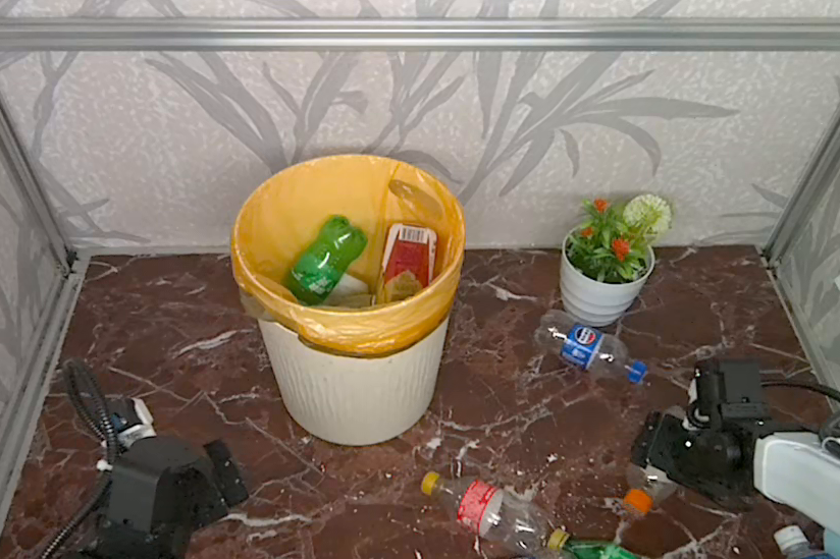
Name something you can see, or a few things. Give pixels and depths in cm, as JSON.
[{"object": "white ribbed trash bin", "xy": [334, 397], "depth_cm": 90.4}, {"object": "potted artificial plant", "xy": [608, 259], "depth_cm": 103.6}]
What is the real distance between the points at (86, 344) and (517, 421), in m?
0.641
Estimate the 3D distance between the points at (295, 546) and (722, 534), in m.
0.526
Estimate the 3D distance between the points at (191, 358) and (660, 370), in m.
0.683
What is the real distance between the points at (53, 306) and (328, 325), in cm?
65.8
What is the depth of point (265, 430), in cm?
101.9
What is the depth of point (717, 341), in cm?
111.9
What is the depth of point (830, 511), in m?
0.578
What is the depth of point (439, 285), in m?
0.796
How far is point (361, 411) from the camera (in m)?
0.926
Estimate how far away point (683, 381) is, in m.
1.076
